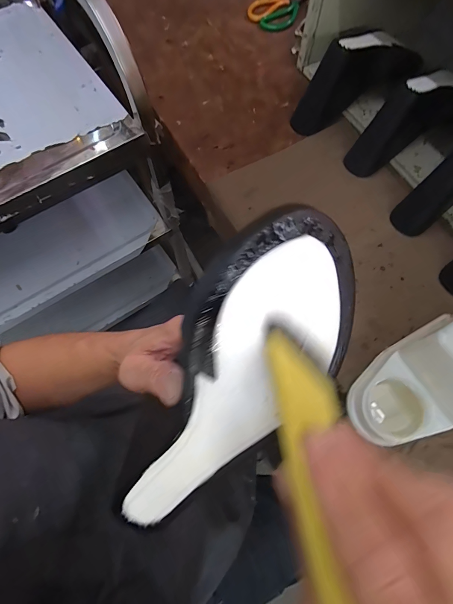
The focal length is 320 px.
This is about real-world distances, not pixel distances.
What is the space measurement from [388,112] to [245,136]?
0.747 ft

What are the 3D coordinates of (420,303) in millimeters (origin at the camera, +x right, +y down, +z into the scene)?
(274, 3, 459)

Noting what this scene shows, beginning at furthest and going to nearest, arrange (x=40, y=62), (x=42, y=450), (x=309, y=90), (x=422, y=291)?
(x=40, y=62)
(x=309, y=90)
(x=422, y=291)
(x=42, y=450)

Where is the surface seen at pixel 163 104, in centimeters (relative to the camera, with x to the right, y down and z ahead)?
(-11.7, -36.5, 59.9)

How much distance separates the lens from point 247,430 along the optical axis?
176 mm

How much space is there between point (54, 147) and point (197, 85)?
0.29 meters

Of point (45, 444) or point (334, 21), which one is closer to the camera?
point (45, 444)

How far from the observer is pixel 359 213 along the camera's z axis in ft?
1.71

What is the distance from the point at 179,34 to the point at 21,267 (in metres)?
0.62

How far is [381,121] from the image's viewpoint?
490mm

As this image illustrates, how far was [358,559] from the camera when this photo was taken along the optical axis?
0.09 meters

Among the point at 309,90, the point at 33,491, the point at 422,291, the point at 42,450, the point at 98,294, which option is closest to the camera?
the point at 33,491

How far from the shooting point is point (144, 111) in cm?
50.4

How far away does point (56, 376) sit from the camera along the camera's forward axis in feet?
1.05

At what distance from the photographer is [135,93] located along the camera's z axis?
491 millimetres

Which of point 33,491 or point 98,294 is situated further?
point 98,294

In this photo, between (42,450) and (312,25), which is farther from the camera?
(312,25)

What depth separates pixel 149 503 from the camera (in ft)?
0.66

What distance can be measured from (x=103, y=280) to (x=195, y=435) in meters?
0.66

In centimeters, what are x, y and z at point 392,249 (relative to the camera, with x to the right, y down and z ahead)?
(25.3, -8.1, 49.6)

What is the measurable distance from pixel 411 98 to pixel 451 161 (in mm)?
105

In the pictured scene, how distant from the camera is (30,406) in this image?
0.34 metres

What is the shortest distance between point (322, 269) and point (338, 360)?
0.05 meters
